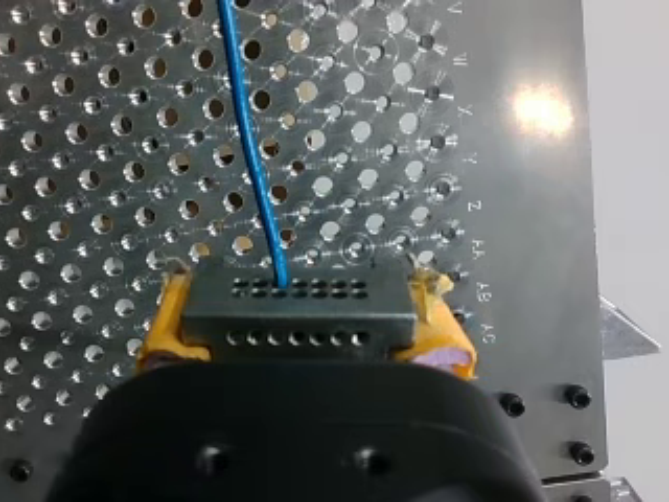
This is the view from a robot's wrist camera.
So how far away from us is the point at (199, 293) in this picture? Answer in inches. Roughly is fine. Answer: ~5in
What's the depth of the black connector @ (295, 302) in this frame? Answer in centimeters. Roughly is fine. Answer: ~12cm
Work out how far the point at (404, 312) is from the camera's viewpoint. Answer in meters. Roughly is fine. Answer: ~0.11m
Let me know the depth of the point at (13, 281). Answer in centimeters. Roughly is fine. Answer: ~28cm
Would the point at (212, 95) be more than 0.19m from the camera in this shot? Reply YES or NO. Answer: YES
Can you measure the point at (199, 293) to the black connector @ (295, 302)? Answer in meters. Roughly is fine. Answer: ~0.02m
